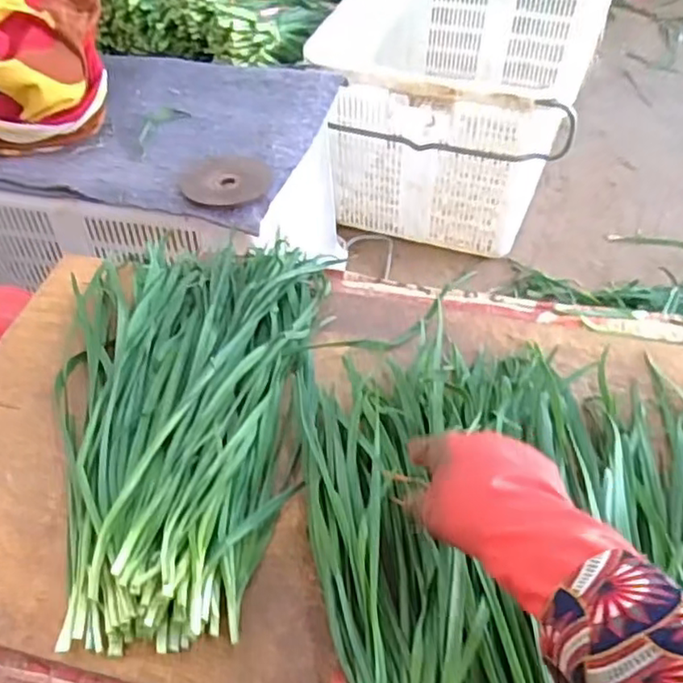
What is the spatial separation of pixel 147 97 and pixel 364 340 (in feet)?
2.24

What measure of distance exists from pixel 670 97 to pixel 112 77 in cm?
141.3

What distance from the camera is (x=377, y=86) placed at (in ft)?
3.83

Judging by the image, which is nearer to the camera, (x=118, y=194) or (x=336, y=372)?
(x=336, y=372)

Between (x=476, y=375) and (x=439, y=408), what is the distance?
0.308 feet

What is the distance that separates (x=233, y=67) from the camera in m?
1.16

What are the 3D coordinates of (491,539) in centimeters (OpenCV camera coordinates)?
(8.4, 11.6, 34.3)

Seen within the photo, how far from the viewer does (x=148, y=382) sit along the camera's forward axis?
580 mm

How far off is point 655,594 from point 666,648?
29 mm

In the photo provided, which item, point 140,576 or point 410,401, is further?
point 410,401

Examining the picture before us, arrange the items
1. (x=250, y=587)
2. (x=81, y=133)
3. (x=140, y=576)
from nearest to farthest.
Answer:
(x=140, y=576) → (x=250, y=587) → (x=81, y=133)

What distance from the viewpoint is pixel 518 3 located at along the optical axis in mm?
1663

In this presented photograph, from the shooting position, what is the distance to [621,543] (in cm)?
32.2

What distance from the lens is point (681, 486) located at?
20.95 inches

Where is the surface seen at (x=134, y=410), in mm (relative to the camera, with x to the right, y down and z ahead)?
(-189, 68, 552)

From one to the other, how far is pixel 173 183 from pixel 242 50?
1.321 feet

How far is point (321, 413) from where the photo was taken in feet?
1.90

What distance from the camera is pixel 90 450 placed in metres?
0.49

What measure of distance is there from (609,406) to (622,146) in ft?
4.11

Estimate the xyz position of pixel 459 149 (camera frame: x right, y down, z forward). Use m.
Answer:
(0.205, -0.322, 1.213)

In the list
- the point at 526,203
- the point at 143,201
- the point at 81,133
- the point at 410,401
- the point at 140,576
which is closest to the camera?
the point at 140,576

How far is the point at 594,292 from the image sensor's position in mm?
1283

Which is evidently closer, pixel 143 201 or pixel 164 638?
pixel 164 638
